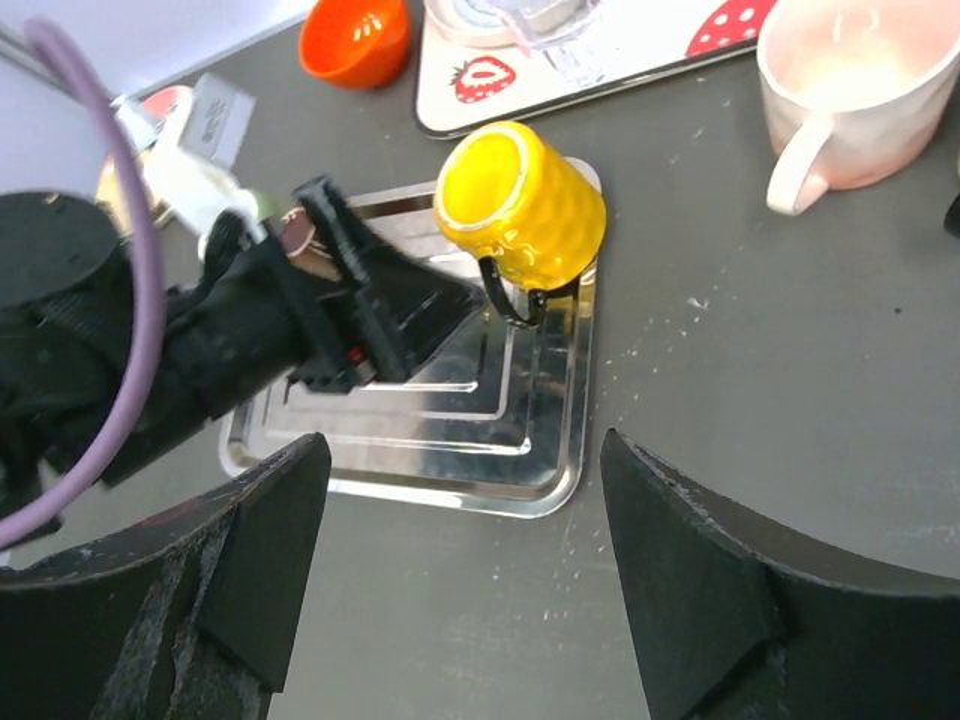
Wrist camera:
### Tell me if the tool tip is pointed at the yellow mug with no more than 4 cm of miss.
no

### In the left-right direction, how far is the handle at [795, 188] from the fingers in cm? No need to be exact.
right by 16 cm

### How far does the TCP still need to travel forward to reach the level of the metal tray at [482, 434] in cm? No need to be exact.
approximately 15 cm

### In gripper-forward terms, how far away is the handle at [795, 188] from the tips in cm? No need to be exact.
approximately 17 cm

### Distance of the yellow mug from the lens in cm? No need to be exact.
approximately 34 cm

